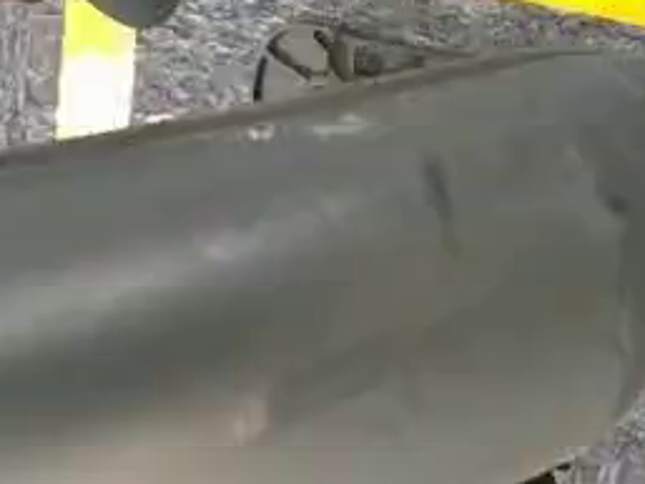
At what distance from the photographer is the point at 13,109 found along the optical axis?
87.6 cm

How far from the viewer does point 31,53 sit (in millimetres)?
853

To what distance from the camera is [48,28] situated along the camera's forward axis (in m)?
0.836

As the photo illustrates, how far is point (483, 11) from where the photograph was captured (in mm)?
678
